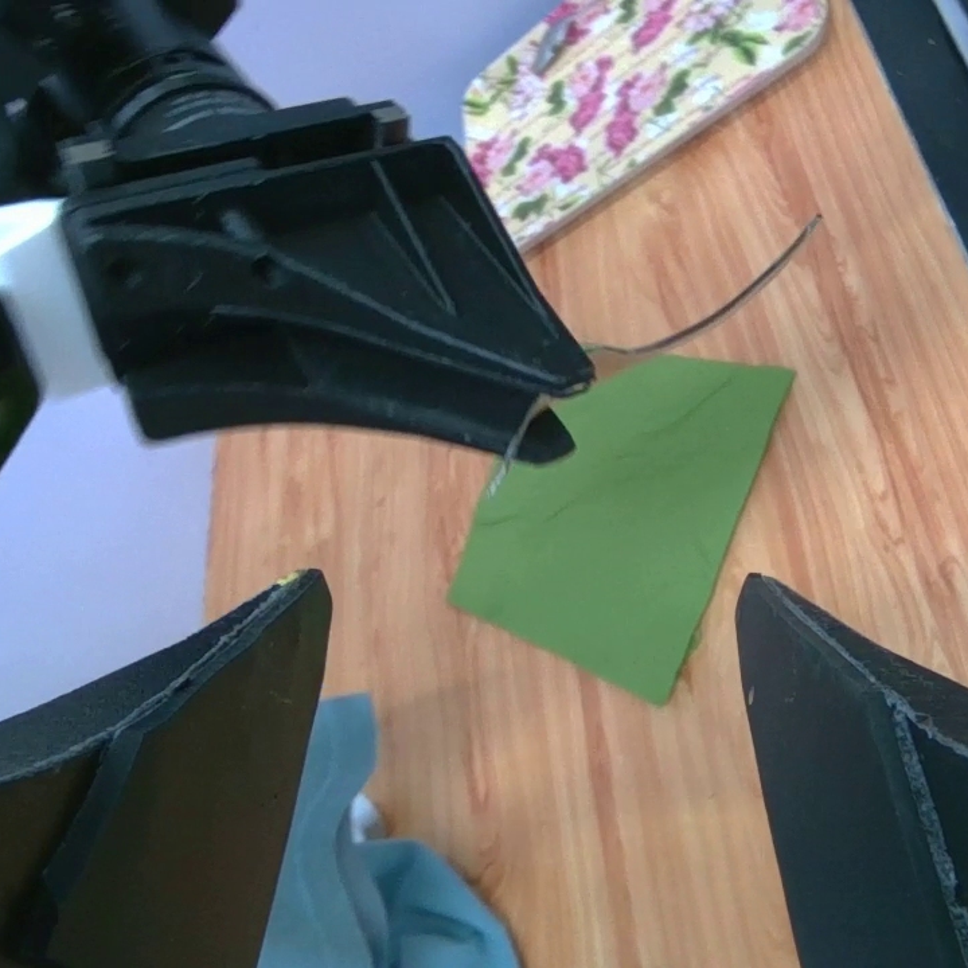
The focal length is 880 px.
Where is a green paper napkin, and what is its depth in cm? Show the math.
Pixel: (600, 535)
Edges: (554, 651), (672, 357)
Apparent size = √((672 - 554)² + (651 - 357)²) = 317 px
True size ≈ 19.4 cm
Depth = focal length · true size / apparent size = 880 · 19.4 / 317 = 53.9 cm
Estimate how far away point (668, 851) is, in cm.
44.5
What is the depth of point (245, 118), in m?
0.230
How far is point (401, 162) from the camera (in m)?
0.231
